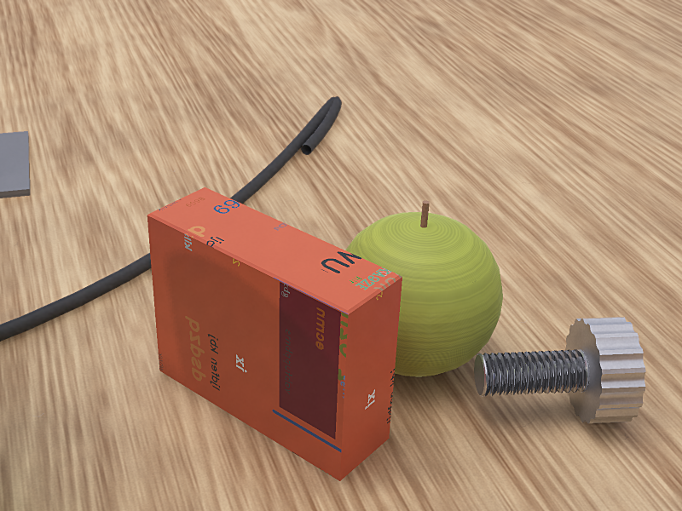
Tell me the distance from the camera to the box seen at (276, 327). around 31.3 cm
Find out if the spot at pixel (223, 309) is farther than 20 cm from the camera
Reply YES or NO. YES
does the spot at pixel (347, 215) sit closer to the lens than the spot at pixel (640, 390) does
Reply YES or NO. NO
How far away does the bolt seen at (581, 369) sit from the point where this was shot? around 34.5 cm
